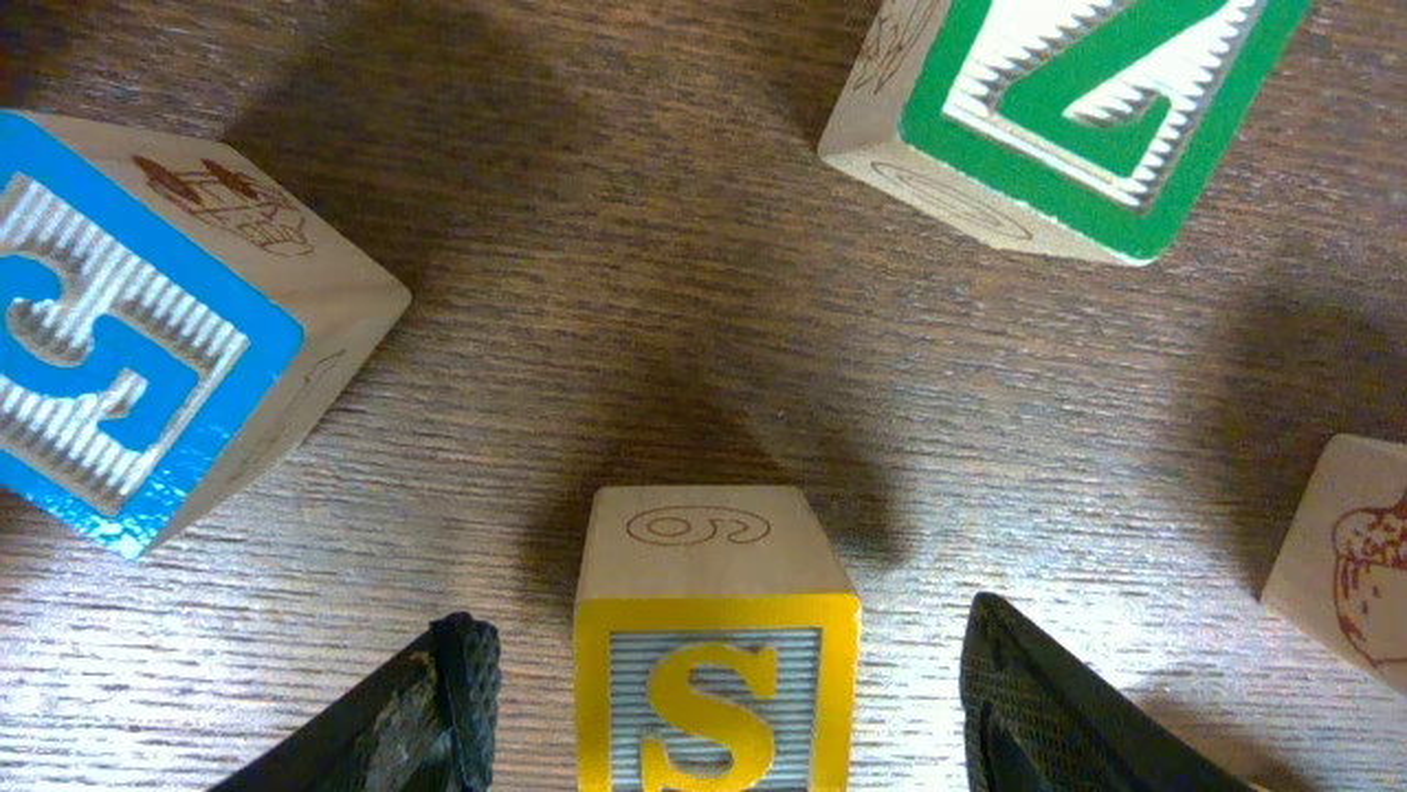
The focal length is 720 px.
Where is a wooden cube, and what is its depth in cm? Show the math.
Position in the image: (1335, 590)
Edge pixels: (1334, 441), (1334, 650)
Apparent span = 650 - 441 = 209 px
Actual span ≈ 3.0 cm
Distance = focal length * actual span / apparent span = 720 * 3.0 / 209 = 10.3 cm
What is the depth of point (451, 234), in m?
0.091
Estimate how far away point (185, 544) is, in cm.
9.9
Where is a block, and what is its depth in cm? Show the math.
Position in the image: (715, 592)
Edge pixels: (577, 639), (858, 639)
Apparent span = 858 - 577 = 281 px
Actual span ≈ 2.9 cm
Distance = focal length * actual span / apparent span = 720 * 2.9 / 281 = 7.4 cm
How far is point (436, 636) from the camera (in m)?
0.081
